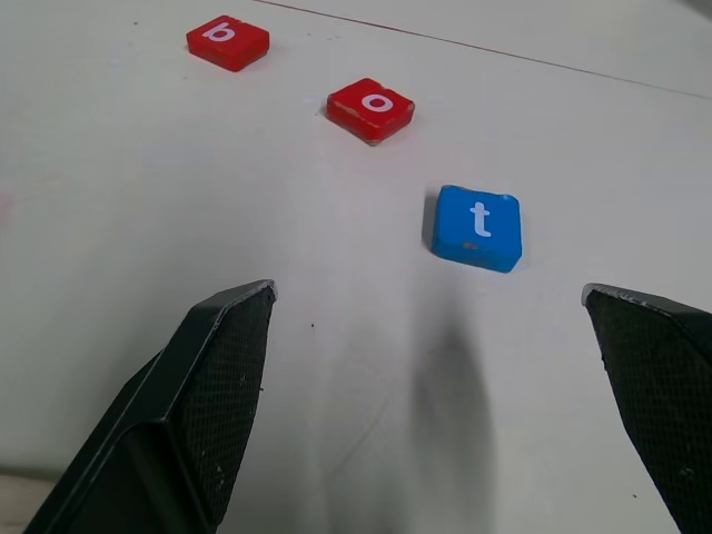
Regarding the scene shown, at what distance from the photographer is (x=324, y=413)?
0.119m

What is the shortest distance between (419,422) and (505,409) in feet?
0.086

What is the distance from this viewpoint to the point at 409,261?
156mm

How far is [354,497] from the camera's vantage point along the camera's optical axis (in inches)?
4.28

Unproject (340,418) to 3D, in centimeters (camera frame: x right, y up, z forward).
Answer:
(-0.2, -4.2, 11.9)

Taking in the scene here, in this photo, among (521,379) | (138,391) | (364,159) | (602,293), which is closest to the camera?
(138,391)

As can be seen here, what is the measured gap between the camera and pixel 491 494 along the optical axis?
0.113 metres

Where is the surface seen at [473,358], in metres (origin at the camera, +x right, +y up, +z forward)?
(0.038, -0.029, 0.136)

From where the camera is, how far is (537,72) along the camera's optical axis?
25.7 cm

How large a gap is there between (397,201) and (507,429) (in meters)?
0.092

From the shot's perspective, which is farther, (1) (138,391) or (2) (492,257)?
(2) (492,257)

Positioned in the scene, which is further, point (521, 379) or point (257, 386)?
point (521, 379)

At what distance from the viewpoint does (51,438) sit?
0.107 m

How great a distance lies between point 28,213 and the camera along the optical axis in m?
0.150

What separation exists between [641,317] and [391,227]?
9.8 cm

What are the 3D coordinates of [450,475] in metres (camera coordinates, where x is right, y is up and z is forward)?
(0.026, -0.055, 0.115)

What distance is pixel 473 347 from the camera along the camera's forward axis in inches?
5.46

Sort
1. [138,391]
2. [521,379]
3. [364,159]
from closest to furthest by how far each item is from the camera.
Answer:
1. [138,391]
2. [521,379]
3. [364,159]

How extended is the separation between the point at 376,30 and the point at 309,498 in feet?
0.828

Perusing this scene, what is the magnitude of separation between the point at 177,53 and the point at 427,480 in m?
0.226

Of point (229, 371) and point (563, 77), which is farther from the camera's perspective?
point (563, 77)

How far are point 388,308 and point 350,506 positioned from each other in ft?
0.193

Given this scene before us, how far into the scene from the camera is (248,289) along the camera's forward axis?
0.303 ft
